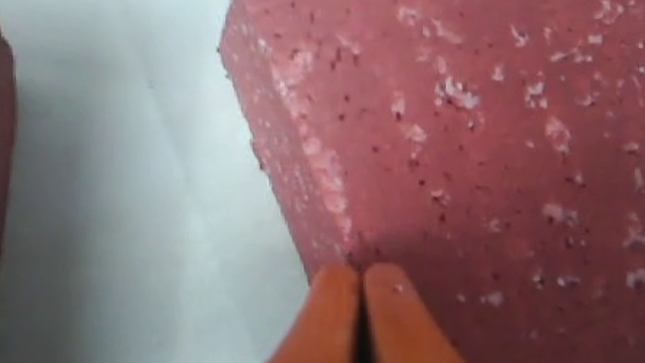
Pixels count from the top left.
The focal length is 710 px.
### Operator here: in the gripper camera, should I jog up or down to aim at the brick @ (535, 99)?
Up

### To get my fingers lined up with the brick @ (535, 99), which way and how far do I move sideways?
0.035 m right

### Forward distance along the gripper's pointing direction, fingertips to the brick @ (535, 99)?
About 0.036 m

